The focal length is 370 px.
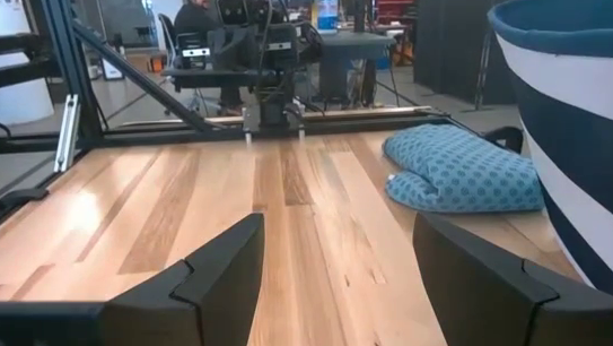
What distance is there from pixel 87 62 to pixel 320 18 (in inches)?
42.47

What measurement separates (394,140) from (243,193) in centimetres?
27.4

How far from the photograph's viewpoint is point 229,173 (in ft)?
1.960

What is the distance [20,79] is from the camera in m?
0.752

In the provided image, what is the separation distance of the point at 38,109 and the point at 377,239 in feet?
14.930

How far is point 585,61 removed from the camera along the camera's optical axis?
160 millimetres

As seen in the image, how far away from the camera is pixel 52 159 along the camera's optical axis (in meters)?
0.679

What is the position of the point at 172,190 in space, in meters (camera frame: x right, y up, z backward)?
(-0.201, -0.026, -0.546)

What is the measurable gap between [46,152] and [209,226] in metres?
0.554

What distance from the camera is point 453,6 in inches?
154.85

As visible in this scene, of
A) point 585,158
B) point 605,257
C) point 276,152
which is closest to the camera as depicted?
point 585,158

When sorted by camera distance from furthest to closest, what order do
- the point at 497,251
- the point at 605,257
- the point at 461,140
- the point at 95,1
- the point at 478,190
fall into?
the point at 95,1, the point at 461,140, the point at 478,190, the point at 605,257, the point at 497,251

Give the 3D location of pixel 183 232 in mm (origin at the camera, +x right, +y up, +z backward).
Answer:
(-149, -72, -442)

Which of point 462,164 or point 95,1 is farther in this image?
point 95,1

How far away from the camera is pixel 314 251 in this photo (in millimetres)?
401

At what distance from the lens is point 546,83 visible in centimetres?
20.6

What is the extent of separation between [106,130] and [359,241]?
601mm

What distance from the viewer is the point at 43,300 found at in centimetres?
34.1

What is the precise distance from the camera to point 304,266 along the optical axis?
0.379m

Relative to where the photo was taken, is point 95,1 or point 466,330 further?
point 95,1

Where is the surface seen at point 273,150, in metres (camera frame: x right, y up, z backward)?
(-0.062, 0.042, -0.690)

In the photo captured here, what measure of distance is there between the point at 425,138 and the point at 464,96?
3979mm

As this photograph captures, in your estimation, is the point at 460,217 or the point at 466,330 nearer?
the point at 466,330
